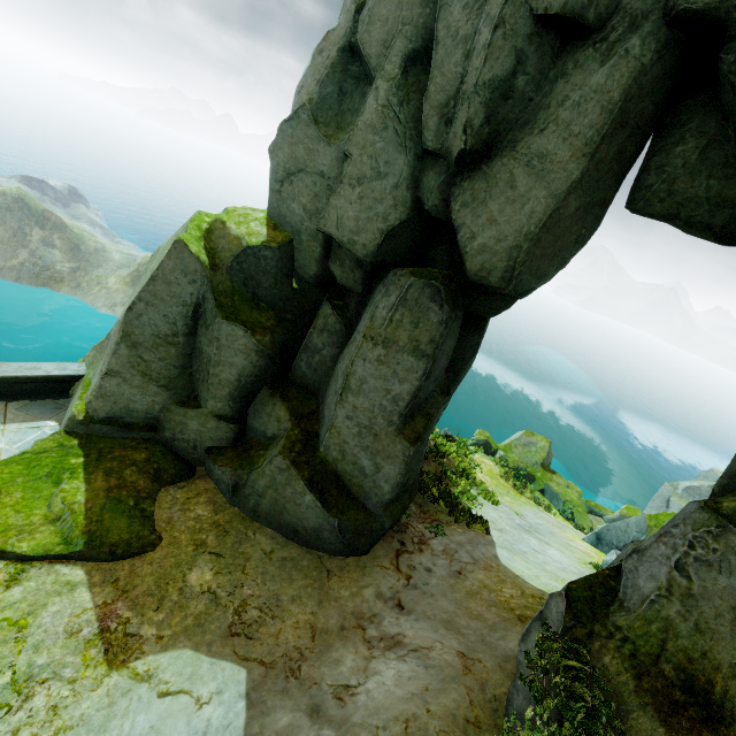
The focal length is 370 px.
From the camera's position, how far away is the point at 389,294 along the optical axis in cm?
848

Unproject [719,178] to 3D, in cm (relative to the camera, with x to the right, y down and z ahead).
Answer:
(495, -266, 518)

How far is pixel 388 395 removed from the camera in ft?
28.1

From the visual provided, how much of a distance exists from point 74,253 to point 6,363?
119 feet

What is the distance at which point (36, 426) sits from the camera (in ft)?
32.3

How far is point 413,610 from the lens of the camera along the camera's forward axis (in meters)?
7.75

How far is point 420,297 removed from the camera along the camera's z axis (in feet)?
26.8

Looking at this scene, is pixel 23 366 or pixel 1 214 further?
pixel 1 214

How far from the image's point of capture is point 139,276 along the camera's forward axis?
38625 mm

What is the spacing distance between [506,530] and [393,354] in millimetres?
7561

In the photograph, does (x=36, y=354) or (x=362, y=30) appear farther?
(x=36, y=354)

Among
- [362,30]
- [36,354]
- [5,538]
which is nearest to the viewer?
[5,538]

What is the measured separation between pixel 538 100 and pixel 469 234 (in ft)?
7.31

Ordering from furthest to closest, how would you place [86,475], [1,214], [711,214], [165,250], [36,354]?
1. [1,214]
2. [36,354]
3. [165,250]
4. [86,475]
5. [711,214]

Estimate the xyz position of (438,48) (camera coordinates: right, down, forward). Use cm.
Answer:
(127, -572, 660)

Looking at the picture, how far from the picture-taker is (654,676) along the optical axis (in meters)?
3.79

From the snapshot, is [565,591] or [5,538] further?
[5,538]

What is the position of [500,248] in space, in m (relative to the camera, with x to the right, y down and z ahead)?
(2.46, -2.20, 6.80)

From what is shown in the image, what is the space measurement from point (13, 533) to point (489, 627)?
30.0 feet

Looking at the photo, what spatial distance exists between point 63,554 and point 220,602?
301 centimetres

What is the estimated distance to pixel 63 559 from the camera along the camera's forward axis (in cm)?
689

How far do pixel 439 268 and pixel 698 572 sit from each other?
6654 millimetres

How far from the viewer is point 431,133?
701 cm
